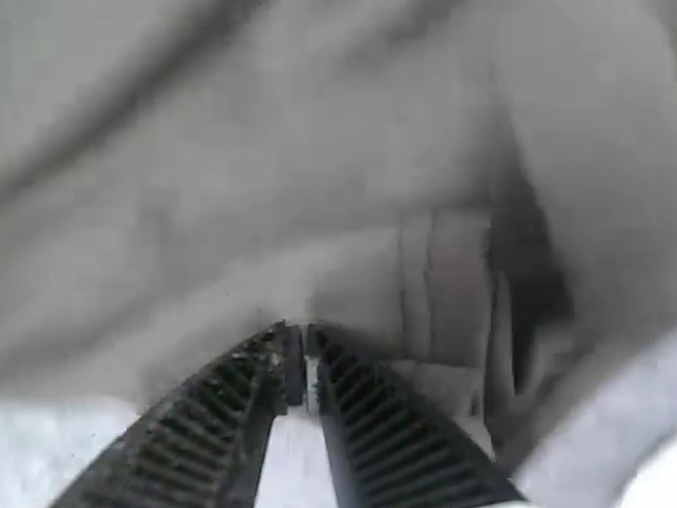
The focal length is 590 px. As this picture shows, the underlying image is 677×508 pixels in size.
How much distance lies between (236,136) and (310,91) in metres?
0.021

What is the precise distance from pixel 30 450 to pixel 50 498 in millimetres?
30

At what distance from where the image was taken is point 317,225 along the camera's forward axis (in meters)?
0.147

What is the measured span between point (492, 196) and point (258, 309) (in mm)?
67

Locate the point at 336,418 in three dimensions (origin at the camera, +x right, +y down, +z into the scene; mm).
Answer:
(0, 29, 105)

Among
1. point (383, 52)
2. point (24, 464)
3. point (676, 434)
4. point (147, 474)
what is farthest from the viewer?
point (24, 464)

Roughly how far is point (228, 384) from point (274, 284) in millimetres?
48

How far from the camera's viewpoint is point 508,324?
0.505ft

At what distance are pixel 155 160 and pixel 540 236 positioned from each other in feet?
0.307

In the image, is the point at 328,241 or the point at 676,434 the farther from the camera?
the point at 676,434

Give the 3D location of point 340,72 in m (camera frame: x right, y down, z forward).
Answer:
(0.000, -0.039, 0.128)

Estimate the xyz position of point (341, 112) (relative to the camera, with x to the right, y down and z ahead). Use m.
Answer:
(0.001, -0.032, 0.133)

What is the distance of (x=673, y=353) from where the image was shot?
0.169m

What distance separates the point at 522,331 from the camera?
0.155 m

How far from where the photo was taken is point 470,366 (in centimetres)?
16.1

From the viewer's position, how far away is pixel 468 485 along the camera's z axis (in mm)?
86

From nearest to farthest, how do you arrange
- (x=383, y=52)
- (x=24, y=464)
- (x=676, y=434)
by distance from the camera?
(x=383, y=52) → (x=676, y=434) → (x=24, y=464)

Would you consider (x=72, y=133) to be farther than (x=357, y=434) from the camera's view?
Yes

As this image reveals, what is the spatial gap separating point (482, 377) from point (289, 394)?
0.060 metres

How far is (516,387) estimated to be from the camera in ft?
0.533

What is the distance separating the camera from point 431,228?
0.468ft

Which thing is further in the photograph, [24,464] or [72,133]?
[24,464]

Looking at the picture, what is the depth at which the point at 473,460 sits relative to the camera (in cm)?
9.1
